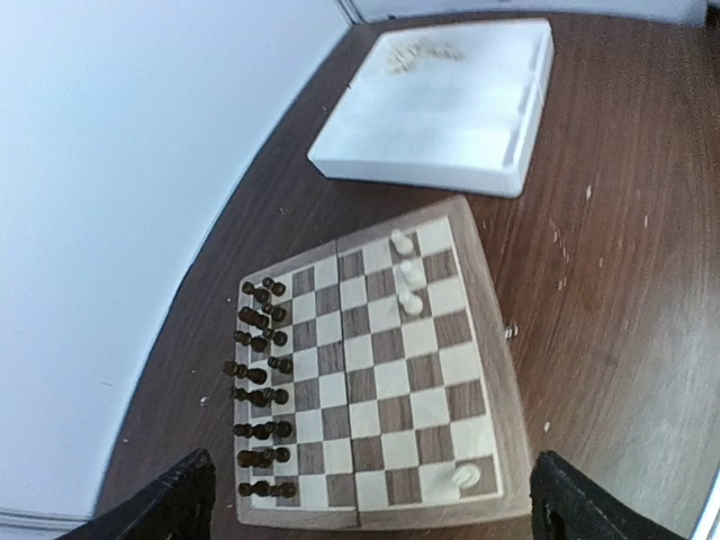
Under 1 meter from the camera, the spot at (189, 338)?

Yes.

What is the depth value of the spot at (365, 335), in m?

0.344 meters from the camera.

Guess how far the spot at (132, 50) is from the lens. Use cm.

Roughly 41.0 centimeters.

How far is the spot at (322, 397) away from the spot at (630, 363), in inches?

approx 10.7 inches

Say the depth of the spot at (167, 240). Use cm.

Somewhere near 55.2 centimeters.

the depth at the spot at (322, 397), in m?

About 0.338 meters.

